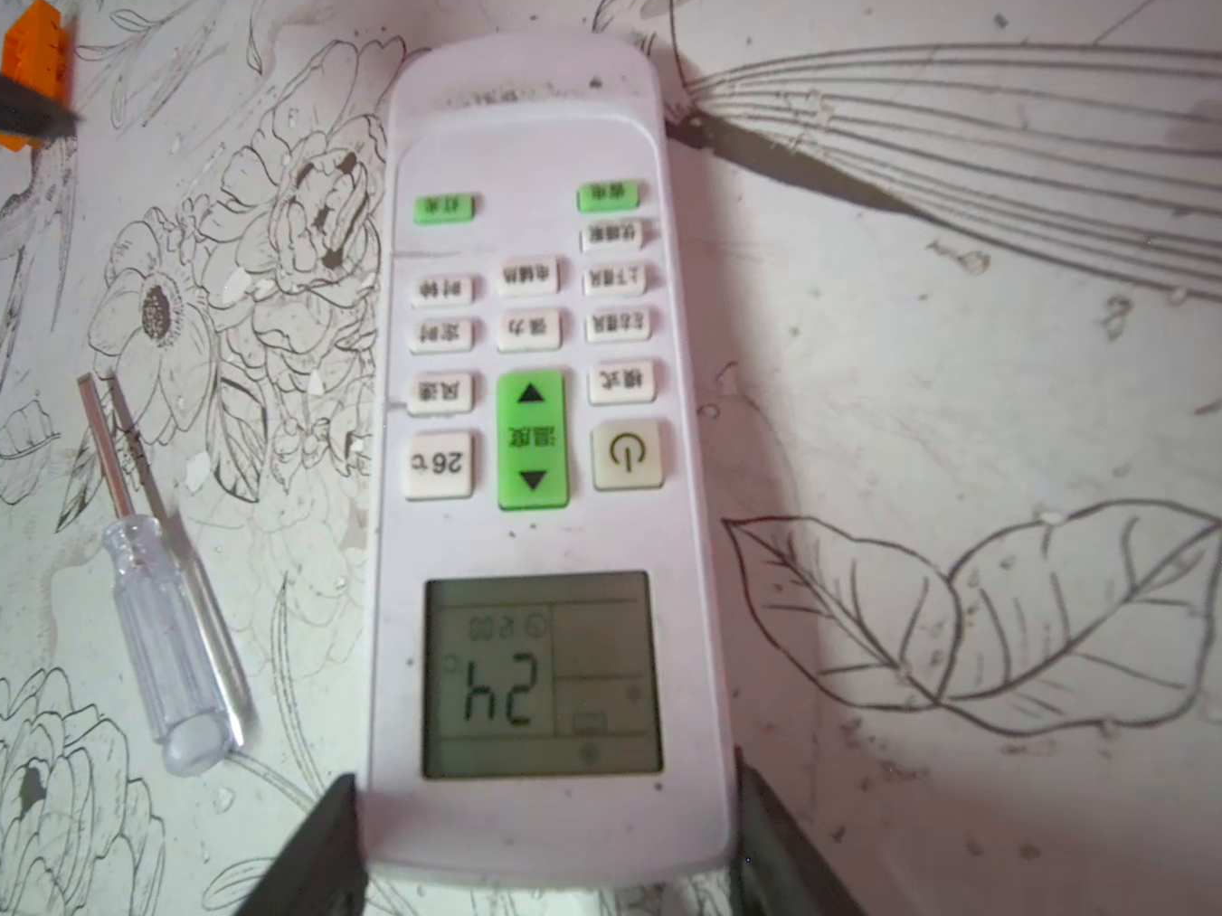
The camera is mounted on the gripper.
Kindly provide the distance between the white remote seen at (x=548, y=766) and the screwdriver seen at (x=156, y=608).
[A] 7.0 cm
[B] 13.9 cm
[B]

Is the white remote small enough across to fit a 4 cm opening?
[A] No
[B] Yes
[A]

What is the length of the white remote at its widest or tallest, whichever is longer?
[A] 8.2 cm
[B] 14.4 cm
[B]

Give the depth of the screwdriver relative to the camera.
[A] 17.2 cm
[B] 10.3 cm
[A]

